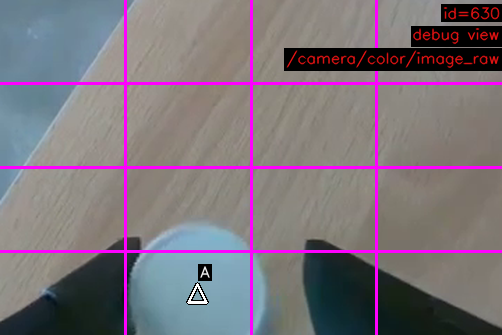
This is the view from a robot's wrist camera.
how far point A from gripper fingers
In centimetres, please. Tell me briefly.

Something like 3.0 cm.

